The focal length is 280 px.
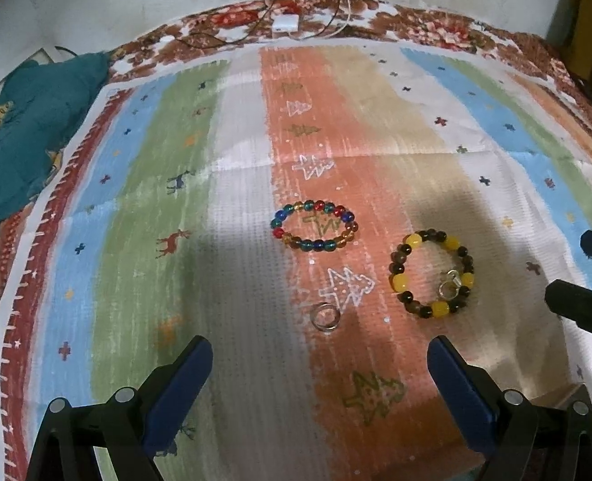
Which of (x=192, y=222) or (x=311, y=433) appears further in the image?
(x=192, y=222)

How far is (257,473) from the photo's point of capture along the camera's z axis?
12.8 centimetres

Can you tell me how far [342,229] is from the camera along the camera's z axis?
231 millimetres

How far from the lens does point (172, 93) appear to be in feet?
1.384

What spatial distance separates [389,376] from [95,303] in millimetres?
257

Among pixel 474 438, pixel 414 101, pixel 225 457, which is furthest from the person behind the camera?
pixel 414 101

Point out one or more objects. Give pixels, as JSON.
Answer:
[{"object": "ring", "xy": [325, 317]}]

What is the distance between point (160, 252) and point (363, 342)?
18.6 cm

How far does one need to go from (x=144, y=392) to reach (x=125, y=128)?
0.461 meters

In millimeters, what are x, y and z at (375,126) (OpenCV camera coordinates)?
(97, -146, 318)

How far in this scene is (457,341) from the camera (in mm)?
169

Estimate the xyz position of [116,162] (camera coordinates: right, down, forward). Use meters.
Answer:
(-0.258, -0.116, 0.324)

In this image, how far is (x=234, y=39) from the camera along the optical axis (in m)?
0.569

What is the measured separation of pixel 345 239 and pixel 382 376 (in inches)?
4.39

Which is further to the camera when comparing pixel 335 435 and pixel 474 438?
pixel 335 435

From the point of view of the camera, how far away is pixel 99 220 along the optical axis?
0.263m

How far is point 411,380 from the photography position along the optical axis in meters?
0.158

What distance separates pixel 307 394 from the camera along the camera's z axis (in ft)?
0.521
